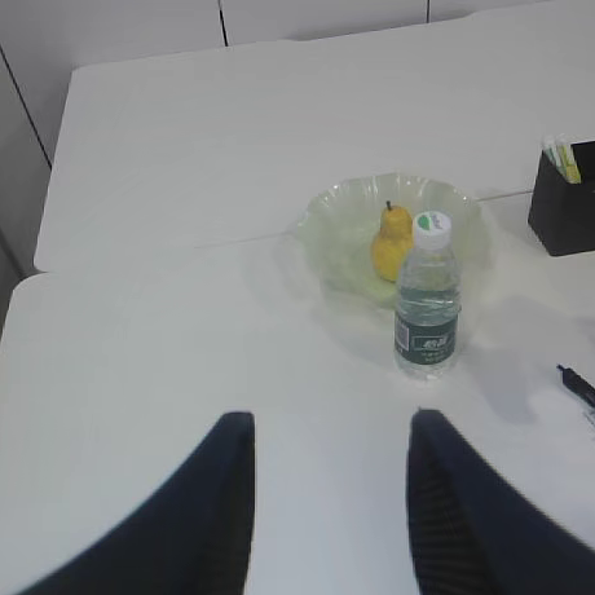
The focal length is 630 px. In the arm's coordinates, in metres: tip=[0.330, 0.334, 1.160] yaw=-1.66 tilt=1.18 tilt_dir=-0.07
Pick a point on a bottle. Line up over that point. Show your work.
Bottle: at (428, 307)
Going straight down, the gripper lands: below the picture
Gap right in the picture ≈ 0.079 m
Gap up in the picture ≈ 0.328 m
Picture right, in the arm's axes = (cos(yaw), sin(yaw)) = (cos(-1.66), sin(-1.66)) = (-0.089, -0.996)
Picture up, in the arm's axes = (-sin(yaw), cos(yaw)) = (0.996, -0.089)
Move = gap right × picture right + gap up × picture up = 0.079 × (-0.089, -0.996) + 0.328 × (0.996, -0.089) = (0.320, -0.108) m
Goal = tip + move = (0.330, 0.334) + (0.320, -0.108) = (0.650, 0.226) m
Distance to move = √(0.320² + (-0.108)²) = 0.338 m
Already lined up (within 0.02 m)? 0.338 ≥ 0.02, so no
